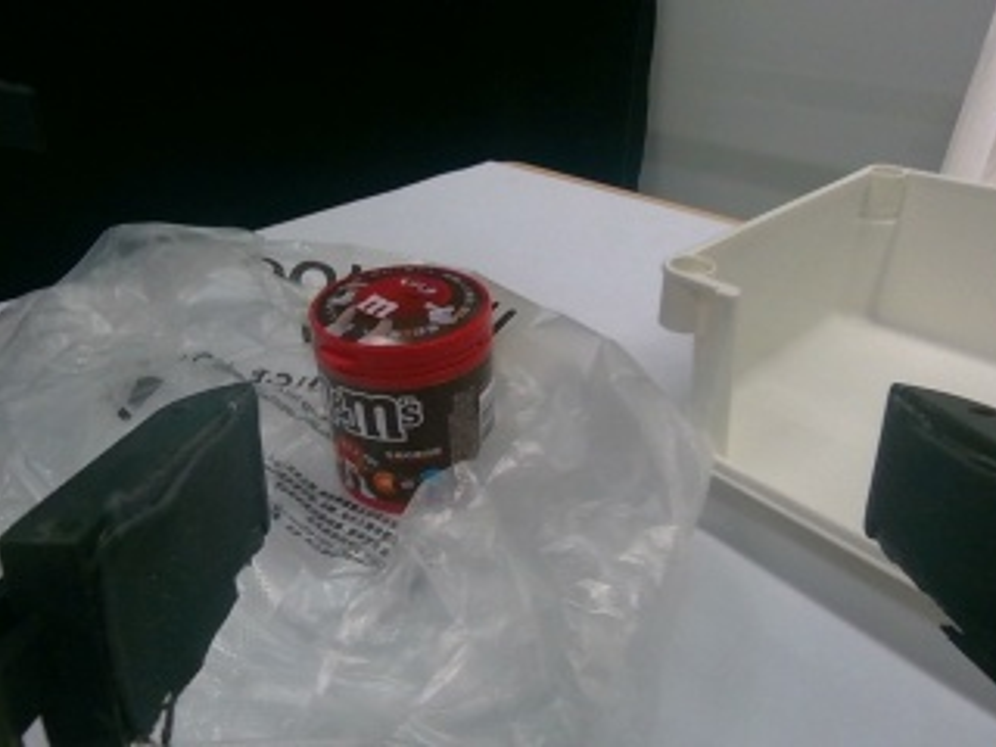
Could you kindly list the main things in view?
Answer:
M&M's tub, clear plastic bag, white bin, table, gripper fingers
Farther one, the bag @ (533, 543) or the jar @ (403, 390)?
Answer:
the jar
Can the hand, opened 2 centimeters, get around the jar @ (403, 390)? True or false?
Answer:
false
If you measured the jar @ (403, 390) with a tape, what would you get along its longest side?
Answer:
9.3 centimeters
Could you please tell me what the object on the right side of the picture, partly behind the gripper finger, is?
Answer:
A white plastic bin
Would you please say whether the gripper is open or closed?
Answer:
The gripper is open, with its two fingers spread apart.
